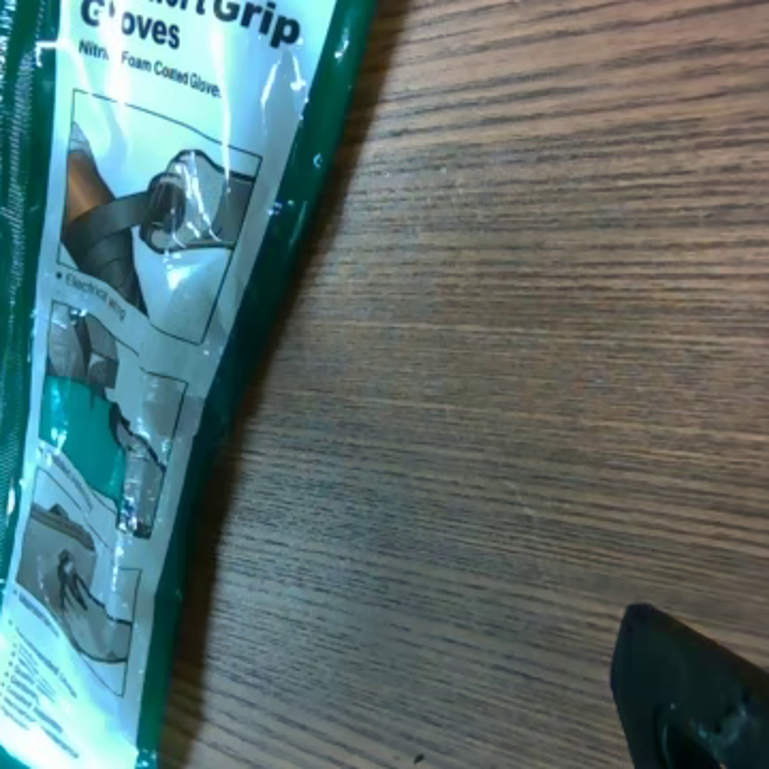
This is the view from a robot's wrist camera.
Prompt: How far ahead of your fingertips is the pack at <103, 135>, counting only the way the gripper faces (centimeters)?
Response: 8.0 cm

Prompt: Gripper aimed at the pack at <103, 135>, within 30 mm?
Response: no

